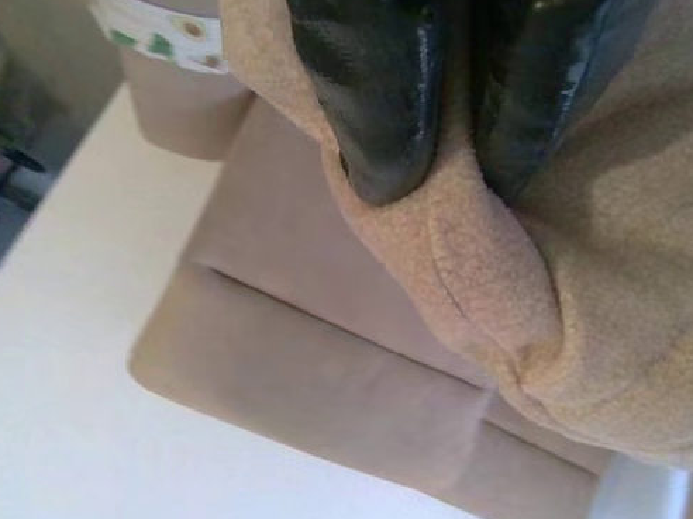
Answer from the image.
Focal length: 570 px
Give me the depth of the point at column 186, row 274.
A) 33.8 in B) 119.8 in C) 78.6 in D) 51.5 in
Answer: A) 33.8 in
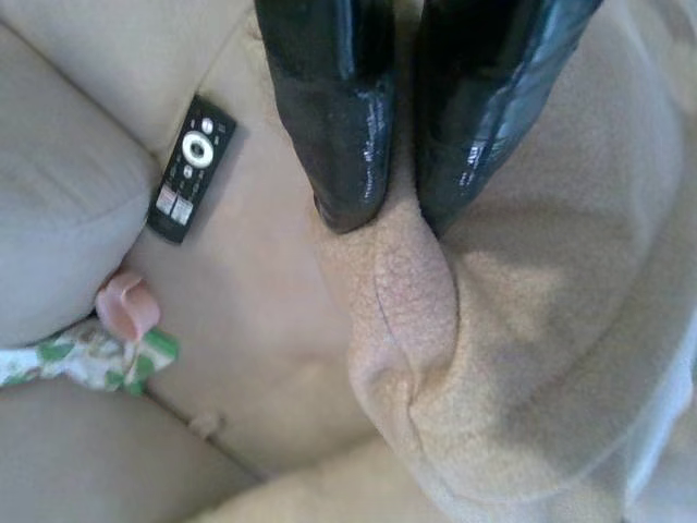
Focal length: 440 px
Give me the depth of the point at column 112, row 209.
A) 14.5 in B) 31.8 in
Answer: A) 14.5 in
